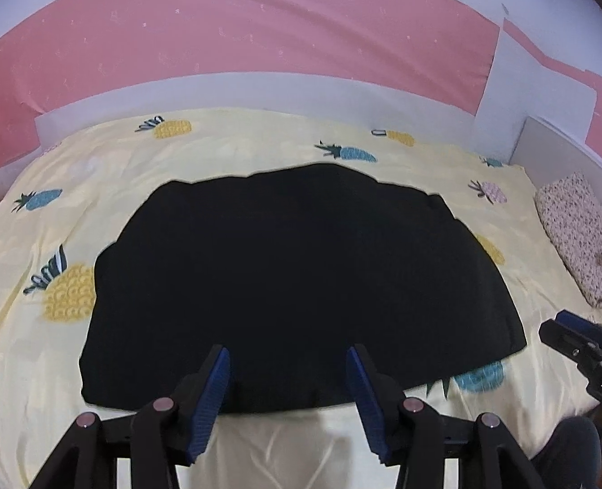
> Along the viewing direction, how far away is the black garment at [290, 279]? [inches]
Around 11.3 in
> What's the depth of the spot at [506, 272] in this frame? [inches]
Around 17.8 in
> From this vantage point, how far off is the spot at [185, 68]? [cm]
Around 68.2 cm
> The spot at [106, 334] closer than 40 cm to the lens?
Yes
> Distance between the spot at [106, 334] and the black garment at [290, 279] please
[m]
Around 0.193 m
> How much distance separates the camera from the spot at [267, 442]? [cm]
Around 19.5 cm
